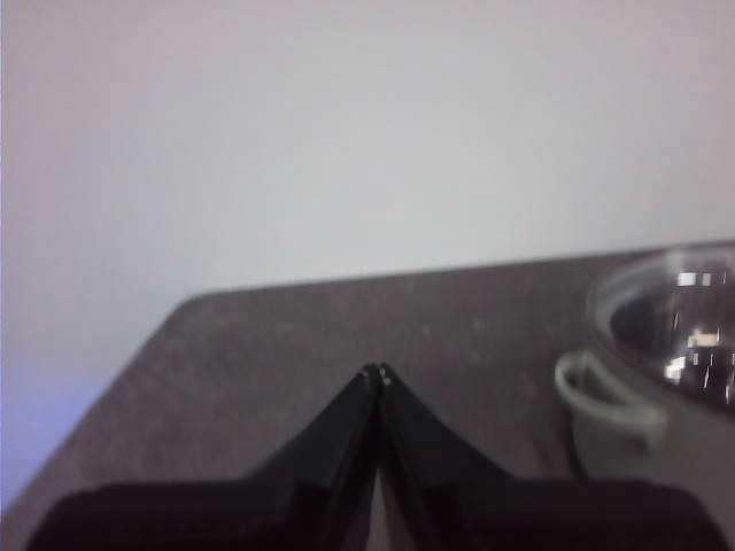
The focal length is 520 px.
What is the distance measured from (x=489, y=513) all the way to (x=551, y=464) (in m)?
0.409

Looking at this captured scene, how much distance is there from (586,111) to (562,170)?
3.43 inches

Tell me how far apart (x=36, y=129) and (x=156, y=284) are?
27.1cm

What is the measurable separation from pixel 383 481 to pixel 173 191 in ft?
2.447

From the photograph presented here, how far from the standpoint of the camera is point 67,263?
803mm

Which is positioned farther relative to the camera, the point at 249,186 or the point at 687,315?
the point at 249,186

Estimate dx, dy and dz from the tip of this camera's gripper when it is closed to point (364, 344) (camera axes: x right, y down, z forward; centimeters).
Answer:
(-1.3, 5.7, 49.9)

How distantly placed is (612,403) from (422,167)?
0.528m

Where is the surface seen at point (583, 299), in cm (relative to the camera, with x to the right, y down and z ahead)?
(27.0, 3.0, 67.8)

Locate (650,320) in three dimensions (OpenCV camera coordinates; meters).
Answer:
(0.217, 0.035, 0.414)

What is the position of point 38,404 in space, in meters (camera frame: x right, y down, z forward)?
(-0.570, 0.218, 0.885)

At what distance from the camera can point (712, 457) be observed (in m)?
0.261

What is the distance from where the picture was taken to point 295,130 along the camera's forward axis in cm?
75.2

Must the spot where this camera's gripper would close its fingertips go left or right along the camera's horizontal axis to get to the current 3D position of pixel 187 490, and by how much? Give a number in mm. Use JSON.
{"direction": "left", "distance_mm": 20}

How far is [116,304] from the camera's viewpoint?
83.1cm

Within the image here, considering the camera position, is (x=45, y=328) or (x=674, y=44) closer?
(x=674, y=44)

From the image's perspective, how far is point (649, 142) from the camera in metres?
0.774

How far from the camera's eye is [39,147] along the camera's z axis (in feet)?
2.438

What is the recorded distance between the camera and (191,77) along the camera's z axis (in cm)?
72.2

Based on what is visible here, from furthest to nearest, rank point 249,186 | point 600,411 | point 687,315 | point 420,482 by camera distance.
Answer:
point 249,186 → point 687,315 → point 600,411 → point 420,482

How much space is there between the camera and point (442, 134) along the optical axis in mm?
762

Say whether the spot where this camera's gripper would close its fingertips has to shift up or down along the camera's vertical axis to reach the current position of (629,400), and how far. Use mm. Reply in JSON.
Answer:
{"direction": "down", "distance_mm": 44}

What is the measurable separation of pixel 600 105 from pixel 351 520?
2.587 feet

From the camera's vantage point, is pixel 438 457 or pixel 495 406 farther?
pixel 495 406

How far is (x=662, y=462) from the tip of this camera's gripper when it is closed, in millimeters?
234

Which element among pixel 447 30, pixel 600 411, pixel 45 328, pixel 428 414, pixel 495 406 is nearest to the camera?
pixel 428 414

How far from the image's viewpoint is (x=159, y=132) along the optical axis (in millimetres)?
746
